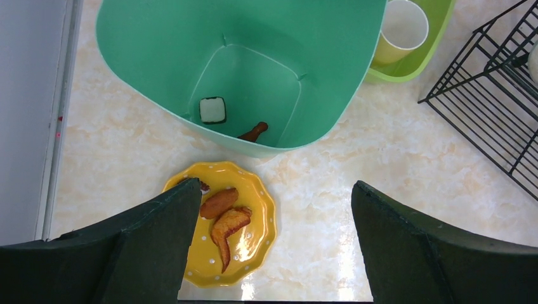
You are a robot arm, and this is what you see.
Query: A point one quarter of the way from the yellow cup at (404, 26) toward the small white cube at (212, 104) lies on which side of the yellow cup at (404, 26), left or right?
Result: left
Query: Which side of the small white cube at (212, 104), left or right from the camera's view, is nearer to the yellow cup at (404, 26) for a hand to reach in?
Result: right
